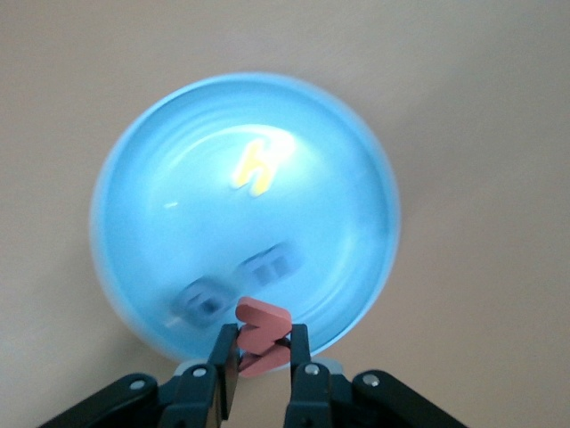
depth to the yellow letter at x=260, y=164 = 9.6 inches.
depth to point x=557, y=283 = 11.3 inches.
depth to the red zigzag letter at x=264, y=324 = 5.8 inches.
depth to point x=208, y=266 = 9.7 inches.
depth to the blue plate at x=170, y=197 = 9.4 inches.
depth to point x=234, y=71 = 9.4 inches.
